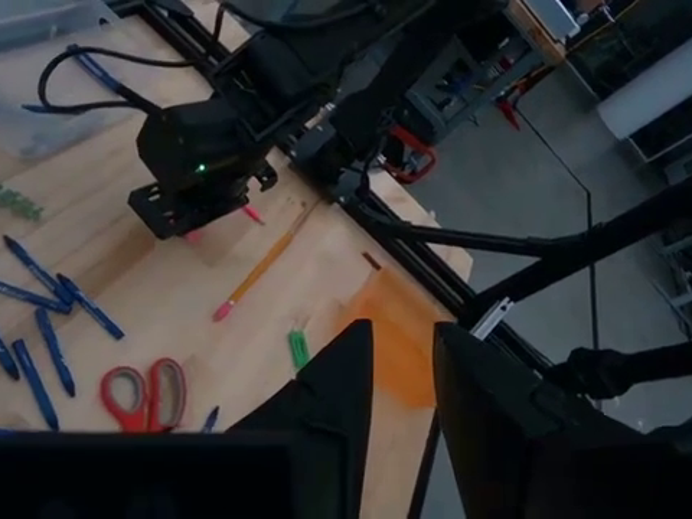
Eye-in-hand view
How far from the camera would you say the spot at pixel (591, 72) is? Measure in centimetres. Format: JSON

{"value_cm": 572.0}

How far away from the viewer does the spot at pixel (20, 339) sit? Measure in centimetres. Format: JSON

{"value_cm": 42.2}

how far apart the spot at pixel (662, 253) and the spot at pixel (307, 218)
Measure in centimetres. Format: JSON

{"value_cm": 621.1}

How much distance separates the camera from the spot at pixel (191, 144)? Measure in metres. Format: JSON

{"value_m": 0.380}

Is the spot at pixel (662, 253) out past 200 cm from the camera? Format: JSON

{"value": true}

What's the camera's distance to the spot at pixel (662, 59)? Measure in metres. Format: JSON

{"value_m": 5.269}

